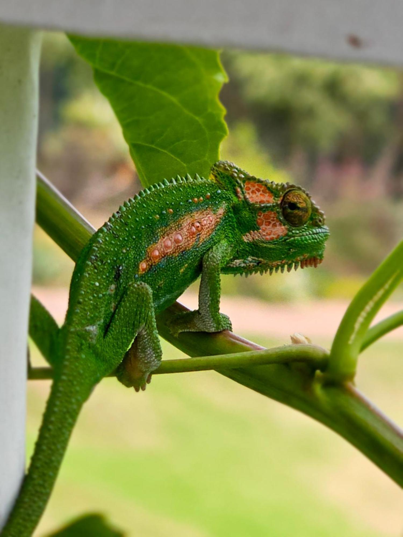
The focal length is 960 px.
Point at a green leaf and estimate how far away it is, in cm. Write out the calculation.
Location: (161, 103)
Opposite edges: (112, 39), (210, 165)
Size in pixels = √((210 - 112)² + (165 - 39)²) = 160 px
Real size ≈ 3.1 cm
Depth = focal length × real size / size in pixels = 960 × 3.1 / 160 = 18.6 cm
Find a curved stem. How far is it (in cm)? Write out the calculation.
Location: (227, 359)
Opposite edges: (28, 374), (326, 353)
Size in pixels = √((326 - 28)² + (374 - 353)²) = 299 px
Real size ≈ 4.9 cm
Depth = focal length × real size / size in pixels = 960 × 4.9 / 299 = 15.7 cm
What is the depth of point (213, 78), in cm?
17.5
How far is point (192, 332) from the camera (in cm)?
16.9
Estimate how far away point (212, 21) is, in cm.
10.7
